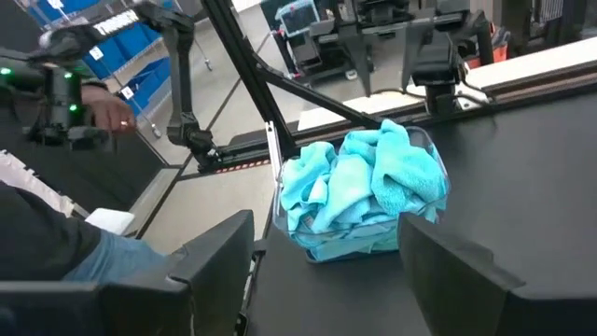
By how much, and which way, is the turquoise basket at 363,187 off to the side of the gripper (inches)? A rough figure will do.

right: 3

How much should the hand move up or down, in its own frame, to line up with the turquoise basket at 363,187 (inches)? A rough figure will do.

down: 4

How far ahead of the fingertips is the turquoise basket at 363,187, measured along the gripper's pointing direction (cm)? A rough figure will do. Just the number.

27

